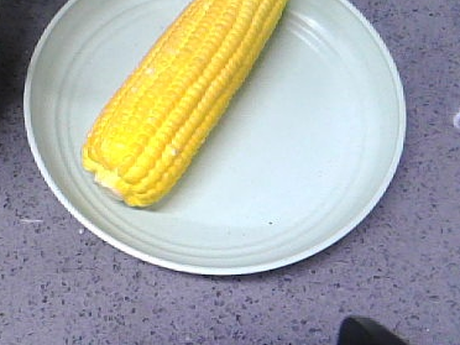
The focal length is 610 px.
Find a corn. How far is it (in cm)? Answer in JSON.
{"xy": [147, 134], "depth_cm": 28.7}
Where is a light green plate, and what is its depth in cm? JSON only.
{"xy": [298, 161], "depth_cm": 32.6}
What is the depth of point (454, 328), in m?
0.301
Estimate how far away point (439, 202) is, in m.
0.329
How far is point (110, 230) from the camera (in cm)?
29.6
